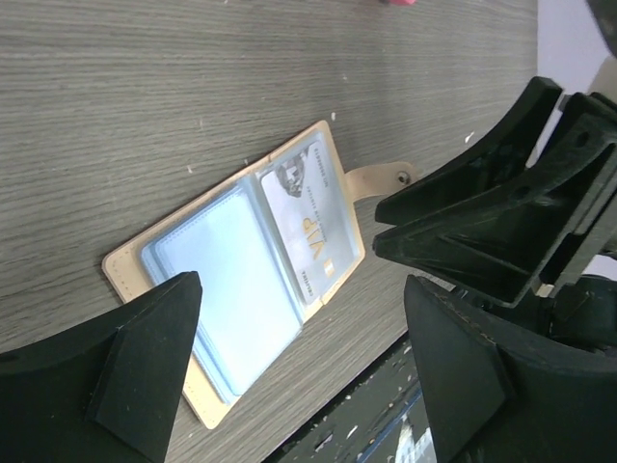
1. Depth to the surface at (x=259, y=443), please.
~24.2 cm.
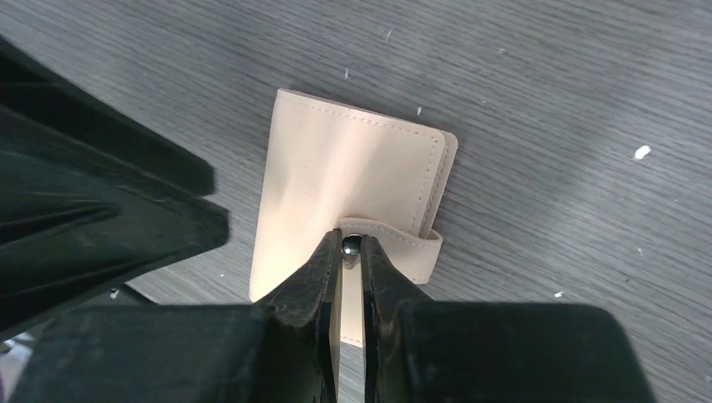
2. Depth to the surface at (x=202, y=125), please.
~18.3 cm.
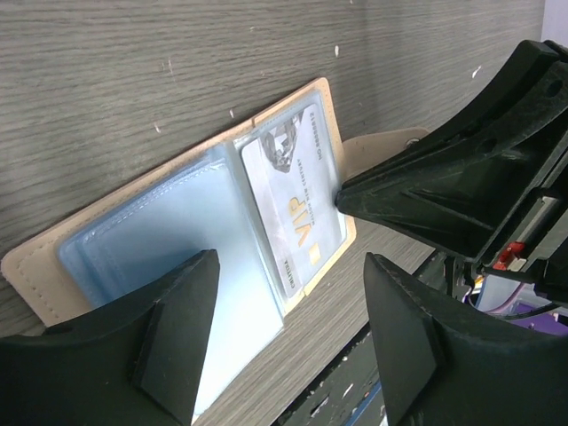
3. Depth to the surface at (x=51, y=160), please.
~11.6 cm.
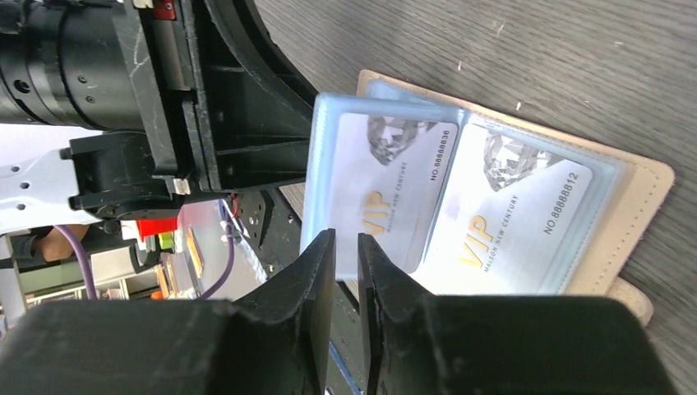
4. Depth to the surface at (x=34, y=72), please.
~14.9 cm.
